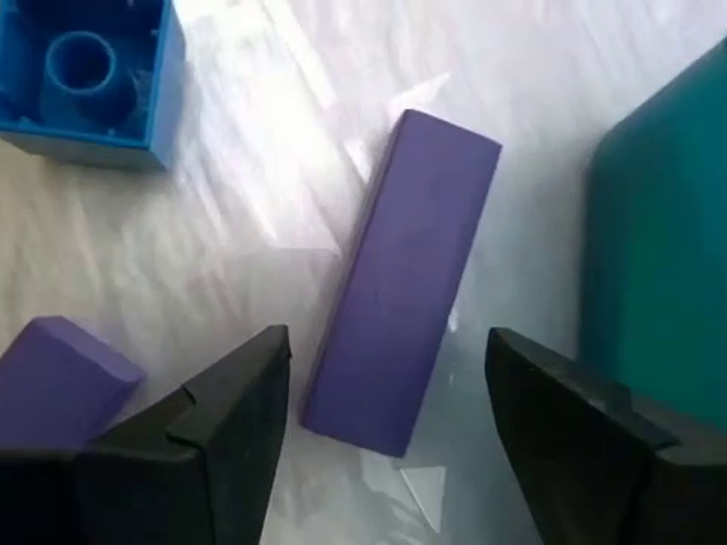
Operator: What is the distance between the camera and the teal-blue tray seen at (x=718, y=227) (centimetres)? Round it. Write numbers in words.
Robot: Eight centimetres.
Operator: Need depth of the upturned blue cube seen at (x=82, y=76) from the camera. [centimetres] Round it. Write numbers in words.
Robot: Ten centimetres.
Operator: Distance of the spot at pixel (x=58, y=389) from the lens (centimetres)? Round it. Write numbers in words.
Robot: Nine centimetres.
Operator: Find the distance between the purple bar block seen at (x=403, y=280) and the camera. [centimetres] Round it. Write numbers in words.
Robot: Eleven centimetres.
